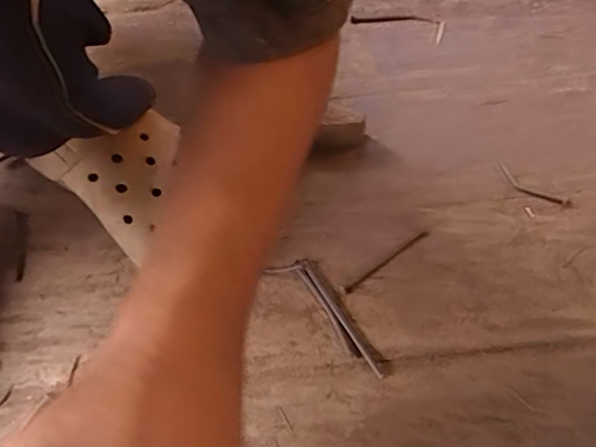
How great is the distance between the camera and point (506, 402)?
1.339 feet

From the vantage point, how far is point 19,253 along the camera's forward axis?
506 millimetres

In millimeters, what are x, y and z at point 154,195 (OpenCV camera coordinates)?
(-111, -22, 437)

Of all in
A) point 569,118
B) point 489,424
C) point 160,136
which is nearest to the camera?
point 489,424

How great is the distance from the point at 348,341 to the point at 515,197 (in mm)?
199

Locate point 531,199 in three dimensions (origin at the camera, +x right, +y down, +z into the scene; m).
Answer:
(0.209, -0.022, 0.476)

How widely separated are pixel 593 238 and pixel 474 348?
0.479 feet

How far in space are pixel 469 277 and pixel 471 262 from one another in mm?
13

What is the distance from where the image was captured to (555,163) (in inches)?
19.51

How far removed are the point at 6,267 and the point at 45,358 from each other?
3.84 inches

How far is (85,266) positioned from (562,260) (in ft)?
1.35

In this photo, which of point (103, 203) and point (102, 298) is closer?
point (103, 203)

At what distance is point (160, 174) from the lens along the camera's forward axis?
1.459 feet

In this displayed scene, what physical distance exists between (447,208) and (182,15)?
0.37 metres

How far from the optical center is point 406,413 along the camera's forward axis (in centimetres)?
41.4

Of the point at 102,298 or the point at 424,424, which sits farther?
the point at 102,298

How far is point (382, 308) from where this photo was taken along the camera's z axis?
0.45 meters

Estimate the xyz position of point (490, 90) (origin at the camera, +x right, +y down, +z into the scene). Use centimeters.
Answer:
(19.1, -13.1, 52.9)

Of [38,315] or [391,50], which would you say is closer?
[38,315]

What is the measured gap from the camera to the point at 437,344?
0.43 metres

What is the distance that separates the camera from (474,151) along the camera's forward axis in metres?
0.51

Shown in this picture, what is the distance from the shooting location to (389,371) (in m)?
0.43

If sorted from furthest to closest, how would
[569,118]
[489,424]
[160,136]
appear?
[569,118], [160,136], [489,424]
